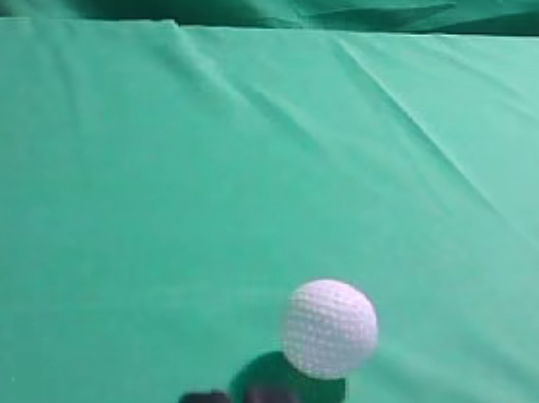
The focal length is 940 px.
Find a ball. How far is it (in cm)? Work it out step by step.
Pixel: (330, 331)
Opposite edges: (329, 281), (329, 379)
Apparent size = 379 - 281 = 98 px
Real size ≈ 3.9 cm
Depth = focal length · real size / apparent size = 940 · 3.9 / 98 = 37.4 cm
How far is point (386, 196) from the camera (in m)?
0.536
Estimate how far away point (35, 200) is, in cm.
48.2
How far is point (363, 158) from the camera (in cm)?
57.7
